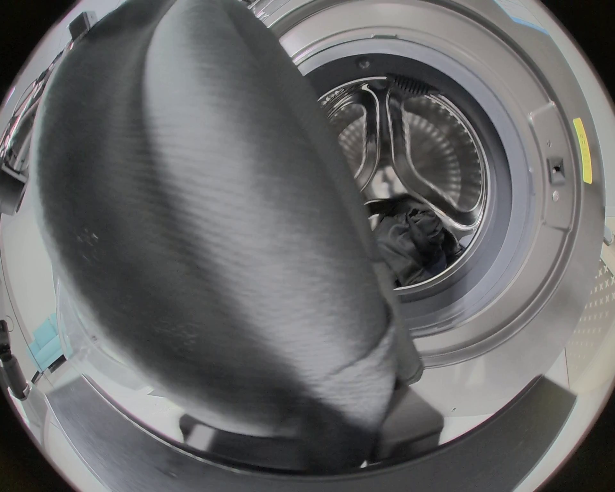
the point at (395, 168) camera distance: 33.9 cm
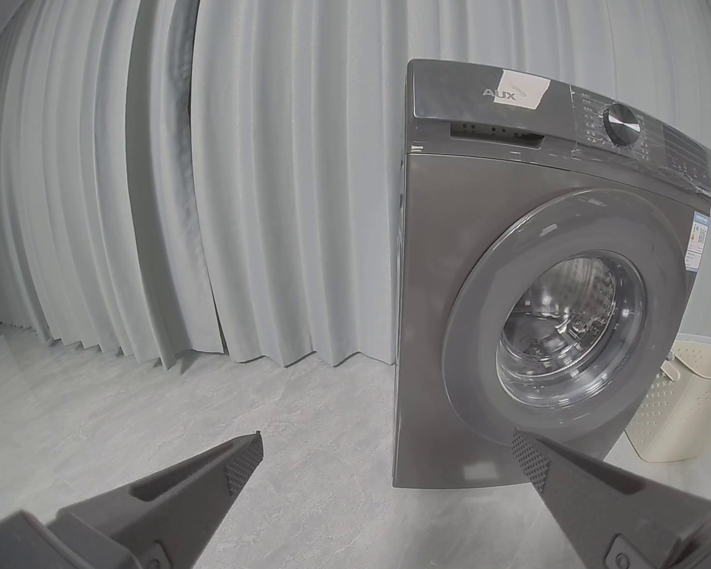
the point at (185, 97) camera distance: 75.2 cm
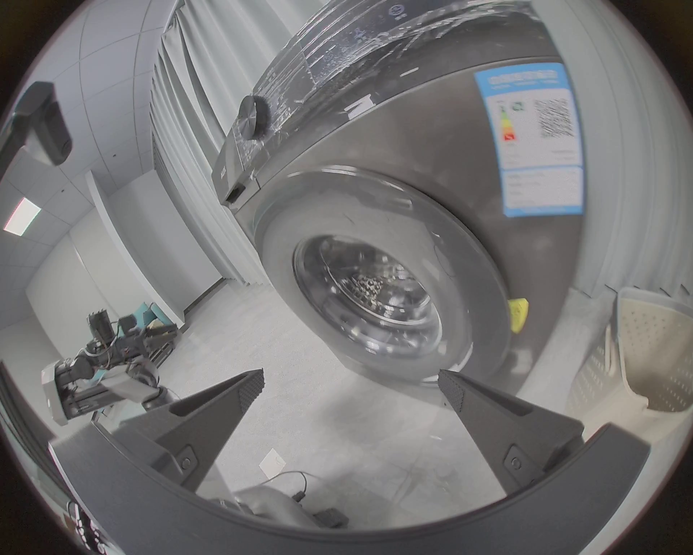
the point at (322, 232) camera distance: 27.2 cm
